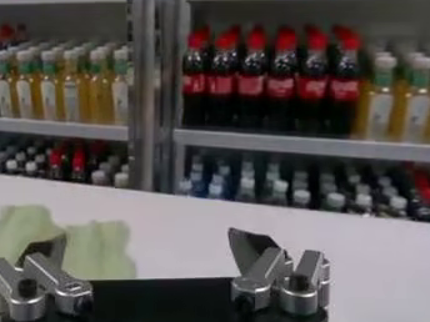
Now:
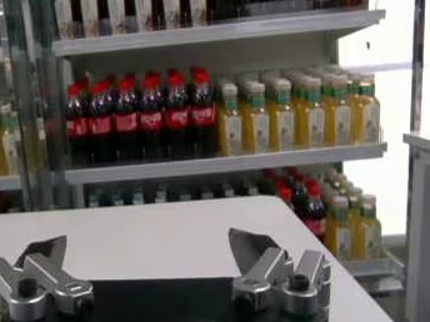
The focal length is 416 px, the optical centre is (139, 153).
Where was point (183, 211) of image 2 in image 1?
[334, 229]
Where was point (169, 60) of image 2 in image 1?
[311, 14]
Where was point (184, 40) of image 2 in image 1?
out of view
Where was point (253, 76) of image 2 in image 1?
[413, 45]
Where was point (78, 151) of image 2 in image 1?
[191, 109]
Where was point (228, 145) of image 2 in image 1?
[368, 127]
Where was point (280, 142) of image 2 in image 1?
out of view
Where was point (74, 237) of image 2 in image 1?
[200, 242]
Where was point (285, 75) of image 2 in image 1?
out of view
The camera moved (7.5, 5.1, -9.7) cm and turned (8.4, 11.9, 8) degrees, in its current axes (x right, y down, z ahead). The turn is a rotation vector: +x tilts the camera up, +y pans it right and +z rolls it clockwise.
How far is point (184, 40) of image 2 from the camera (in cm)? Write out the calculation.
In image 1: out of view, so can't triangulate
Depth by eye ≈ 108.9 cm
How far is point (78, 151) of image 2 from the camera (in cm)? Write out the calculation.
In image 1: (191, 109)
Lens distortion: small
With the camera's turn undone = (191, 109) rotated by (-8.4, -11.9, -8) degrees = (102, 170)
Shift in x = 102 - 78 = 24 px
Pixels from centre = 102 - 139 = -37 px
Depth = (focal length × move right - pixels from centre × move ahead) / shift = (416 × 7.5 - (-37) × (-9.7)) / 24 = (3120 - 358.9) / 24 = 2761.1 / 24 = 115.0 cm
